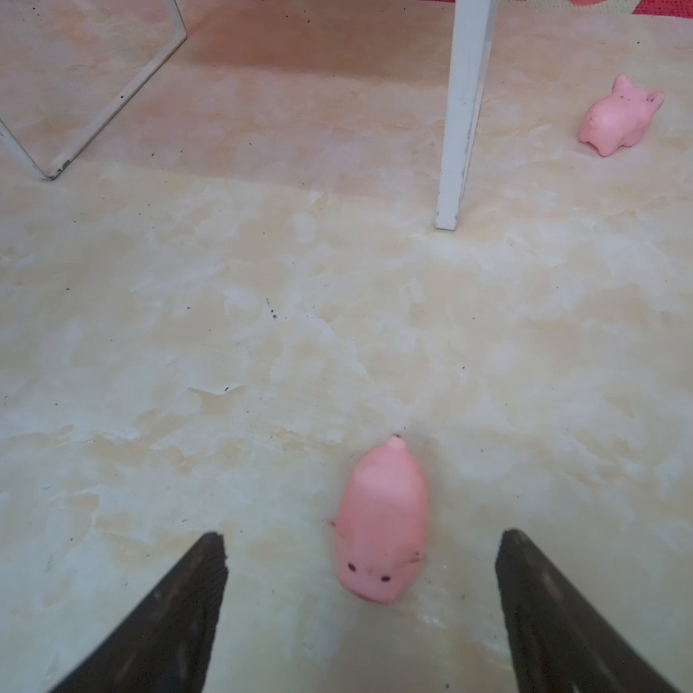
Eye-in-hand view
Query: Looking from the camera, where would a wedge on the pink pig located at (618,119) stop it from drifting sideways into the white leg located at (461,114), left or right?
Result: left
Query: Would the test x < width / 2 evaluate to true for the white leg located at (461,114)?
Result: no
